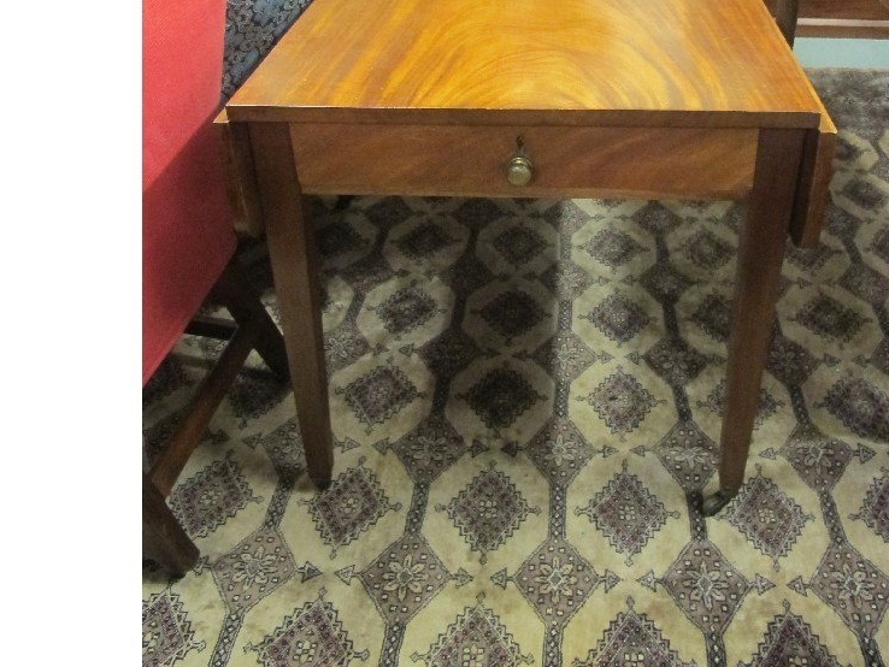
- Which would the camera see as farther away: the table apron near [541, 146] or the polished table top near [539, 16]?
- Of the table apron near [541, 146] and the polished table top near [539, 16], the one with the larger depth is the polished table top.
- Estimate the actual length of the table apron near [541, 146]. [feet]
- The real-world length of the table apron near [541, 146] comes to approximately 2.0 feet.
